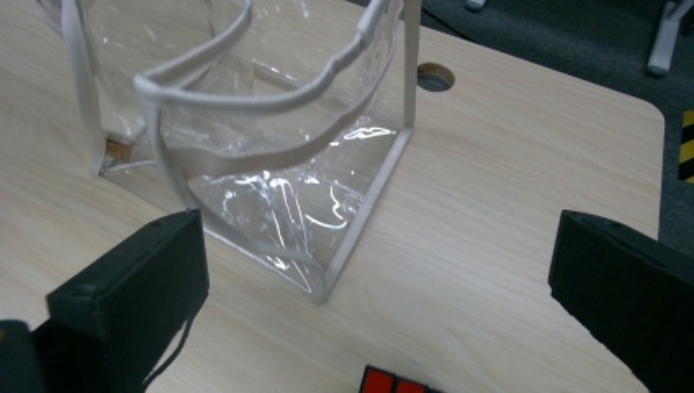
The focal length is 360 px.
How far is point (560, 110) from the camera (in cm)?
39.4
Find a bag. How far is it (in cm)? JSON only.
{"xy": [275, 172], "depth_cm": 33.7}
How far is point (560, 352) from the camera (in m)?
0.267
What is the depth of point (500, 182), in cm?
34.2
